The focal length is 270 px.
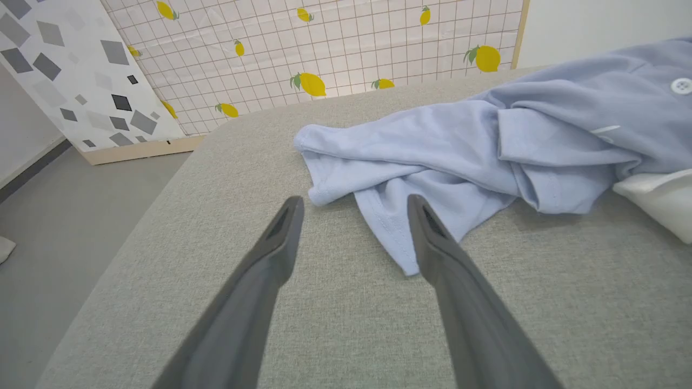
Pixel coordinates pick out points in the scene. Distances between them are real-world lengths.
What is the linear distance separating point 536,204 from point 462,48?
83.0 centimetres

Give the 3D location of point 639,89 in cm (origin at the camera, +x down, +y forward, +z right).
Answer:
(-6.2, 16.3, 19.3)

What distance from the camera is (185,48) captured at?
2.783ft

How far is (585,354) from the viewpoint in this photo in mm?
138

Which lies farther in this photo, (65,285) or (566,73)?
(65,285)

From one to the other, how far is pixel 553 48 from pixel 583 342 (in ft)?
4.094

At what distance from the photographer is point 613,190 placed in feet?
0.647

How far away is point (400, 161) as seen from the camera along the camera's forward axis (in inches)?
8.74

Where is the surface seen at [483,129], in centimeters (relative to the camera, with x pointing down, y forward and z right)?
(-4.3, 20.5, 10.8)

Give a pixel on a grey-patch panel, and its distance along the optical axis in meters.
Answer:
(70,70), 0.894 meters

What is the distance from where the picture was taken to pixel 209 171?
1.113 feet

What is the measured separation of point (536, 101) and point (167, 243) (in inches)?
13.77

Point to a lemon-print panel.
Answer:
(325, 54)

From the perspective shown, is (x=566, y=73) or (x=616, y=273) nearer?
(x=616, y=273)

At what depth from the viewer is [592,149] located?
173 mm

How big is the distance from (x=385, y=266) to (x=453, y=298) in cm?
12.7

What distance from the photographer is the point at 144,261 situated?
0.818 feet

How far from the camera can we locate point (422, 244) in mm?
87

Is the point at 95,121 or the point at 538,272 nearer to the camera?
the point at 538,272

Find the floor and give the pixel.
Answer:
(44, 226)
